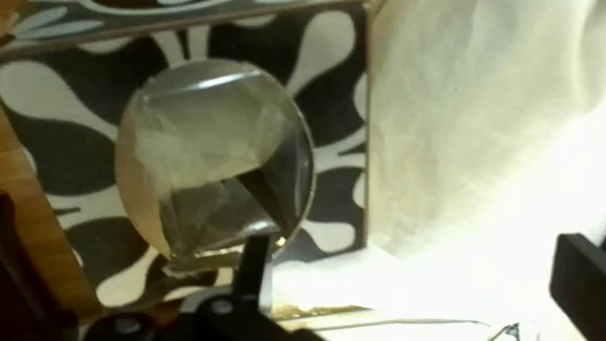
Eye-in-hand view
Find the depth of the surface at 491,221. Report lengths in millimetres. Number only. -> 306
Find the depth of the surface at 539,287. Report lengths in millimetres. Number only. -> 389
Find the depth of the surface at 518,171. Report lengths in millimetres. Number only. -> 286
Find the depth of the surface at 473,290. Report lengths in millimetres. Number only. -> 375
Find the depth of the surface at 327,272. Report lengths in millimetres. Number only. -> 361
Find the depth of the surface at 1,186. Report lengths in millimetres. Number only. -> 1305
